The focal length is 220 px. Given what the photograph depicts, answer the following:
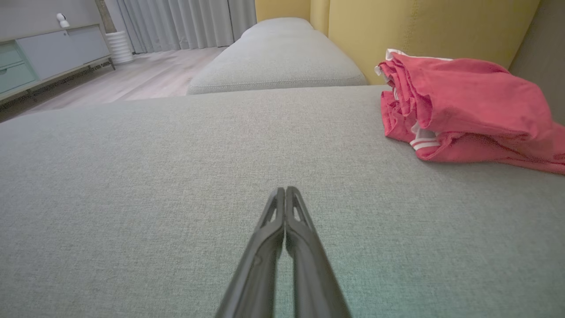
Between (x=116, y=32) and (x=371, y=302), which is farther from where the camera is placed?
(x=116, y=32)

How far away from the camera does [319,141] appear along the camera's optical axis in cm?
25.2

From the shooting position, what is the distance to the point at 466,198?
0.187m

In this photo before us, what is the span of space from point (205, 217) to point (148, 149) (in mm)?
138

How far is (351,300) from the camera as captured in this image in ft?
0.451

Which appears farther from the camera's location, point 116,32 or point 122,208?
point 116,32

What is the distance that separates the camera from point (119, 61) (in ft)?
9.368

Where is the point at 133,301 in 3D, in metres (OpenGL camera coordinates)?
(-0.101, -0.085, -0.144)

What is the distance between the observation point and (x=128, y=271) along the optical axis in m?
0.157

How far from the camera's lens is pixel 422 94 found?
205 millimetres

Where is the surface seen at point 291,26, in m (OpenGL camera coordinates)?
(0.065, 1.062, -1.518)

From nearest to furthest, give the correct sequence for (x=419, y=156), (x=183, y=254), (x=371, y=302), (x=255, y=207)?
(x=371, y=302) → (x=183, y=254) → (x=255, y=207) → (x=419, y=156)

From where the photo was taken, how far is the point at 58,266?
0.161 m

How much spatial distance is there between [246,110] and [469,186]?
28.6cm

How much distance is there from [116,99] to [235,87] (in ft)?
5.441

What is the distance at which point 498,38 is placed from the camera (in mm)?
473

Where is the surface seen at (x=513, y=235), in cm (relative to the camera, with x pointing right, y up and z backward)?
(17.9, -4.5, -16.1)

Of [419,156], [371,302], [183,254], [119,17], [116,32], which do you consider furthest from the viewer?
[119,17]

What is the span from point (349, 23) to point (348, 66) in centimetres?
38.5

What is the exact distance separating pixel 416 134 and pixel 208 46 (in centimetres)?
407.6

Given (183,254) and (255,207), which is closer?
(183,254)

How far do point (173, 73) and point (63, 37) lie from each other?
3.402ft

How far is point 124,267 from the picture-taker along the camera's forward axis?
0.159m
